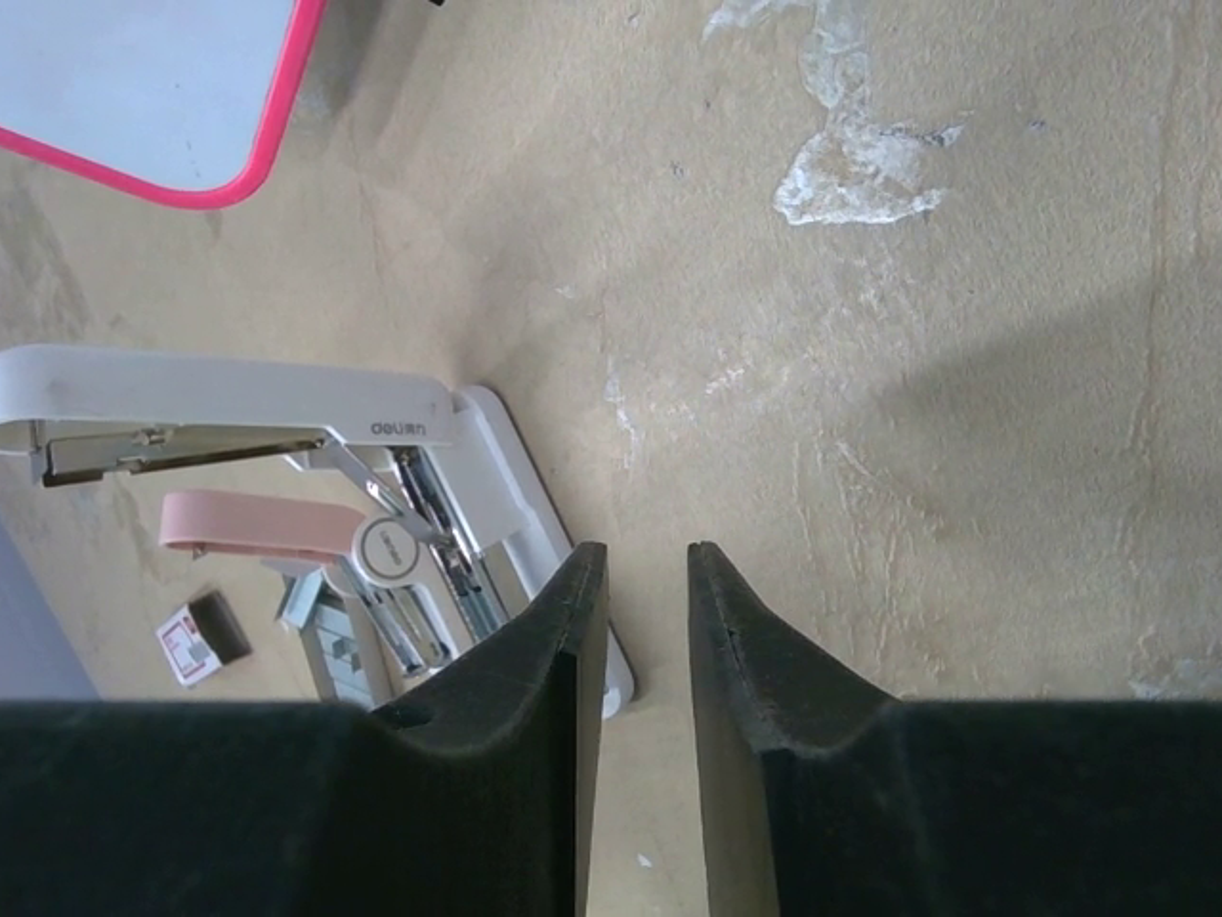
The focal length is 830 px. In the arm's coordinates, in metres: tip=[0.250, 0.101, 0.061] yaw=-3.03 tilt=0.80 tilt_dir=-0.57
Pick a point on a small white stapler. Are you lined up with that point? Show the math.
Small white stapler: at (96, 409)
Where the gripper would land, going straight down: (792, 466)
Offset right in the picture: about -0.099 m
Offset up in the picture: about 0.020 m
Picture right, in the arm's axes = (cos(yaw), sin(yaw)) = (cos(-3.03), sin(-3.03)) = (-0.994, -0.111)
Picture up, in the arm's axes = (-sin(yaw), cos(yaw)) = (0.111, -0.994)
Move = offset right * picture right + offset up * picture up = -0.099 * (-0.994, -0.111) + 0.020 * (0.111, -0.994) = (0.101, -0.009) m
Goal = tip + move = (0.250, 0.101) + (0.101, -0.009) = (0.351, 0.092) m
Length of the move = sqrt(0.101^2 + (-0.009)^2) = 0.101 m
Lined up (within 0.02 m)? 0.101 >= 0.02, so no
